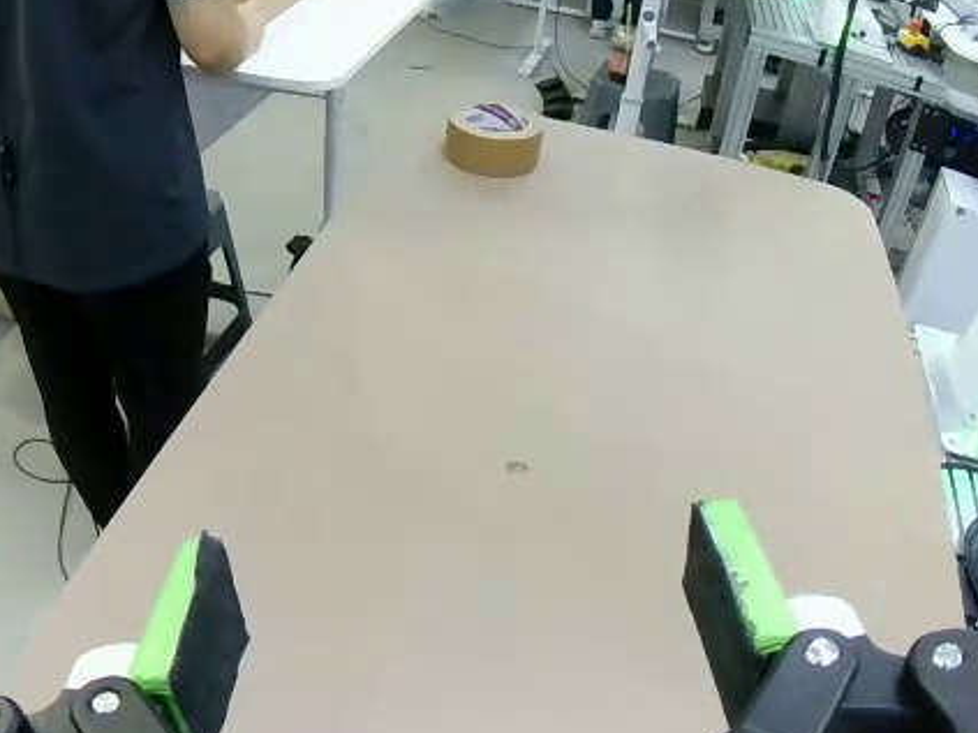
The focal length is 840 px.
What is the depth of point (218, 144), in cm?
281.5
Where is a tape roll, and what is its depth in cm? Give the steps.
Position in the image: (493, 139)
Opposite edges: (445, 141), (542, 141)
Size in the image = 542 - 445 = 97 px
Physical size ~ 10.8 cm
Distance from the camera = focal length * physical size / size in the image = 840 * 10.8 / 97 = 93.5 cm
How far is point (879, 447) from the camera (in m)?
0.608
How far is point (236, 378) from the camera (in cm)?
63.5
